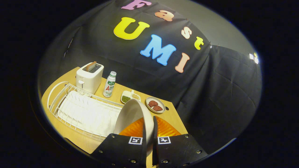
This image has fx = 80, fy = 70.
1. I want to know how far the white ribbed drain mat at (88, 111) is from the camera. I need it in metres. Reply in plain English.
The white ribbed drain mat at (88, 111) sits 0.265 m from the camera.
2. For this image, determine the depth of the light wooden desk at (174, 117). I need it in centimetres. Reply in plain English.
In camera coordinates, the light wooden desk at (174, 117) has a depth of 61.4 cm.
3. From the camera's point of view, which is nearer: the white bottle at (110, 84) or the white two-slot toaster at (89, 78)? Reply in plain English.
Looking at the white bottle at (110, 84) and the white two-slot toaster at (89, 78), what sits nearer the lens is the white two-slot toaster.
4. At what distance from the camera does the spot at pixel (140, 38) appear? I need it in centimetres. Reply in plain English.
Along the camera's viewing axis, the spot at pixel (140, 38) is 62.7 cm out.
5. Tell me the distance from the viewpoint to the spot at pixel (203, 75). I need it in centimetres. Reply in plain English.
The spot at pixel (203, 75) has a depth from the camera of 97.1 cm.
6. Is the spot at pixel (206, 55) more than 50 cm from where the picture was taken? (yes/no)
yes
